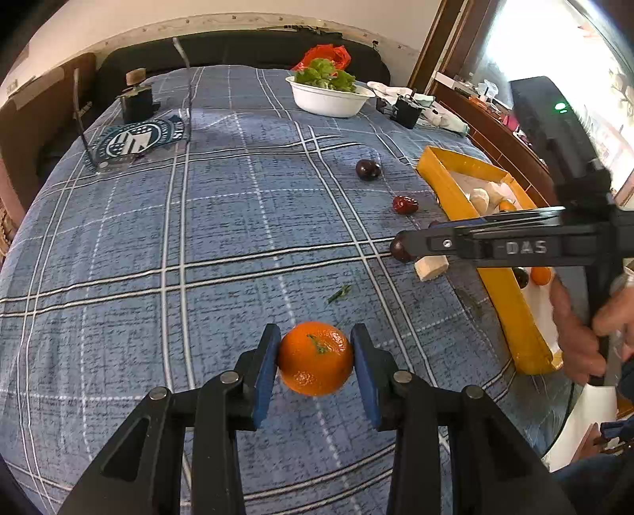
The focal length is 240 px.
The front-to-back separation from the surface at (357, 337) back to the surface at (295, 115) is 8.6in.
Between the surface at (212, 90) and the surface at (176, 361), the distance is 18.9in.
The camera sees the surface at (176, 361) at a depth of 4.8in.
In camera coordinates, the surface at (251, 311) has a depth of 6.1in.
The camera sees the surface at (212, 90) at a depth of 14.0in.
Measured point to point, the surface at (251, 311) and the surface at (295, 115) are 12.3in apart.
From the lens, the surface at (368, 270) is about 7.7in away.
